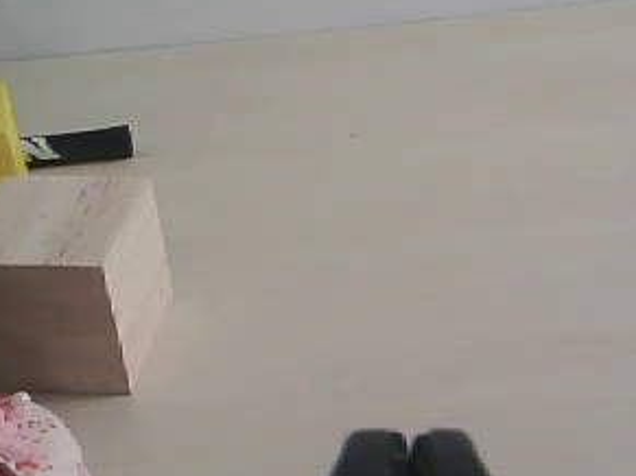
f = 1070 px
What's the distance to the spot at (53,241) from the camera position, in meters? That's 0.389 m.
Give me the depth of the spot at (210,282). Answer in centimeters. It's roughly 46.6 cm from the lens.
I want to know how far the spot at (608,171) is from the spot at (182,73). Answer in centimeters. My estimate is 27.0 cm.
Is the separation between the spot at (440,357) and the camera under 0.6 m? yes
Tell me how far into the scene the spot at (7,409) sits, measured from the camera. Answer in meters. 0.342 m or so.
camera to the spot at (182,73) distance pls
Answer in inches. Close to 25.8 in.
